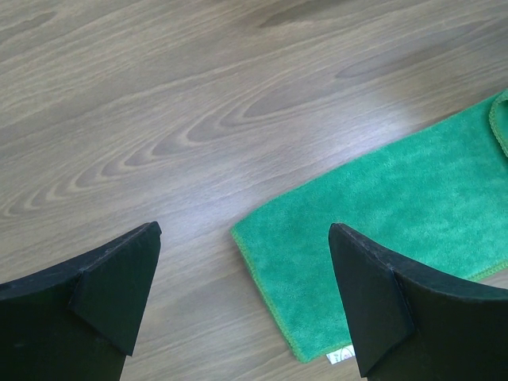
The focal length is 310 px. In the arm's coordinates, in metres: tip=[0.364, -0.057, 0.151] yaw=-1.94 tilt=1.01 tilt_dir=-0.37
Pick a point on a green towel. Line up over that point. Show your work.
Green towel: pixel (427, 194)
Going straight down, the gripper lands at: (252, 229)
Error right in the image ≈ 0.161 m
Error up in the image ≈ 0.029 m
Image right, in the arm's axes = (cos(yaw), sin(yaw)) = (cos(-1.94), sin(-1.94)) = (-0.361, -0.933)
Image up, in the arm's axes = (-sin(yaw), cos(yaw)) = (0.933, -0.361)
Move = error right × image right + error up × image up = 0.161 × (-0.361, -0.933) + 0.029 × (0.933, -0.361) = (-0.031, -0.161) m
New position = tip + move = (0.364, -0.057) + (-0.031, -0.161) = (0.333, -0.218) m
Length of the move = √((-0.031)² + (-0.161)²) = 0.164 m
Lined up before moving (within 0.02 m)? 0.164 ≥ 0.02, so no
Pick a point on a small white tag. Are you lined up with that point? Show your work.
Small white tag: pixel (346, 352)
Going straight down, the gripper lands at: (252, 229)
Error right in the image ≈ 0.084 m
Error up in the image ≈ -0.111 m
Image right, in the arm's axes = (cos(yaw), sin(yaw)) = (cos(-1.94), sin(-1.94)) = (-0.361, -0.933)
Image up, in the arm's axes = (-sin(yaw), cos(yaw)) = (0.933, -0.361)
Move = error right × image right + error up × image up = 0.084 × (-0.361, -0.933) + (-0.111) × (0.933, -0.361) = (-0.134, -0.038) m
New position = tip + move = (0.364, -0.057) + (-0.134, -0.038) = (0.230, -0.095) m
Length of the move = √((-0.134)² + (-0.038)²) = 0.139 m
Lined up (within 0.02 m)? 0.139 ≥ 0.02, so no
